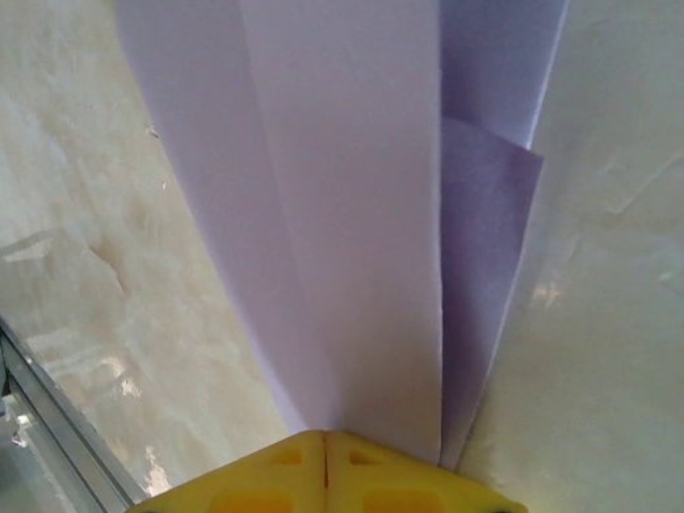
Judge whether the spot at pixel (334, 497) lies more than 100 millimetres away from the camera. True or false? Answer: False.
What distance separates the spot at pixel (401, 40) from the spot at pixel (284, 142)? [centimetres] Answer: 2.7 centimetres.
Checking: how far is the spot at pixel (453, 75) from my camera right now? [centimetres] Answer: 6.1 centimetres.
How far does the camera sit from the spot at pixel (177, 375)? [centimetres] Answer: 13.5 centimetres.
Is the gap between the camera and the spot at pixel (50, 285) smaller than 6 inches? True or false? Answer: False.
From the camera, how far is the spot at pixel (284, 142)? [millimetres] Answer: 85 millimetres.
